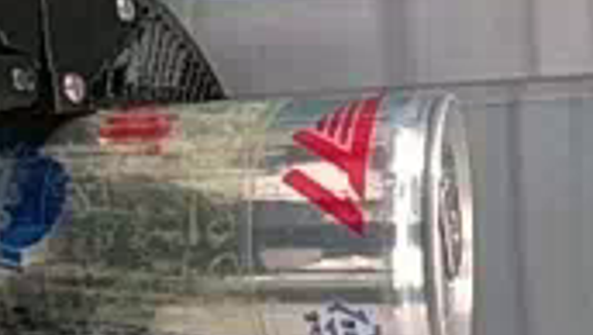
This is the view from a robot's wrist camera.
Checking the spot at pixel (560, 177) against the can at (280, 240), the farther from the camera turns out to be the spot at pixel (560, 177).
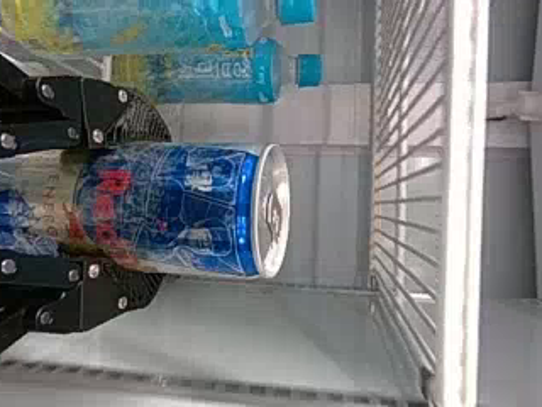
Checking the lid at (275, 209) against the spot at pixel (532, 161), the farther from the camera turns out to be the spot at pixel (532, 161).
